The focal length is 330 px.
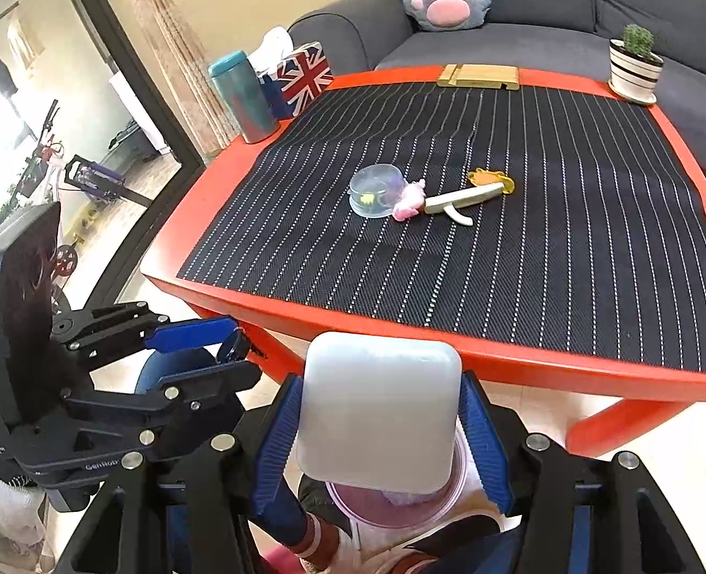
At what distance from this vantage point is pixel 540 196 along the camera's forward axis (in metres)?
0.257

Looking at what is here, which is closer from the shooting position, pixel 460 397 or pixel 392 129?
pixel 460 397

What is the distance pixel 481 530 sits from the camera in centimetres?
41.6

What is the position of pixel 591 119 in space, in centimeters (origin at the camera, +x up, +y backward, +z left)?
(22.6, -30.3, -30.7)

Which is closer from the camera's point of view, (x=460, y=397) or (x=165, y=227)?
(x=460, y=397)

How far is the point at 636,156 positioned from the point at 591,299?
23.0 centimetres

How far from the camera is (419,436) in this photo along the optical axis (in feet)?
0.333

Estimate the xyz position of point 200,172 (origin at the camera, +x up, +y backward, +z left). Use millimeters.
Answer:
(614, -1555, 827)

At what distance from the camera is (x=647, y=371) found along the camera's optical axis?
14.8cm

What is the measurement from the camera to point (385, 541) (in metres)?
0.498

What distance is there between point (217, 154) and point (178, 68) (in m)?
0.529

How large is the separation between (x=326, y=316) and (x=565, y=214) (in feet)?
0.736

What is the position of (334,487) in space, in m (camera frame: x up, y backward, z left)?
(-0.291, -0.413, 0.031)

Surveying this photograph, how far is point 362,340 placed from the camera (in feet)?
0.376

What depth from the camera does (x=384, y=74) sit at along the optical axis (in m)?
0.524

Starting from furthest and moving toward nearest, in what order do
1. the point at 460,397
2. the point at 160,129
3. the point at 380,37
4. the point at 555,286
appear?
the point at 160,129, the point at 380,37, the point at 555,286, the point at 460,397

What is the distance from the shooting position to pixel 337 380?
4.38 inches

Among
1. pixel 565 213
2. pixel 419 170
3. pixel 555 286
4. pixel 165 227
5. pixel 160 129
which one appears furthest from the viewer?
pixel 160 129

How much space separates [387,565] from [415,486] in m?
0.484

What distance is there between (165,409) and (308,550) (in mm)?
459

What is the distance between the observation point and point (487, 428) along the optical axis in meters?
0.082

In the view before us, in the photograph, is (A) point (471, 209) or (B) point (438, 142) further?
(B) point (438, 142)

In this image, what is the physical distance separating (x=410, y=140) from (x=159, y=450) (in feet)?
1.201
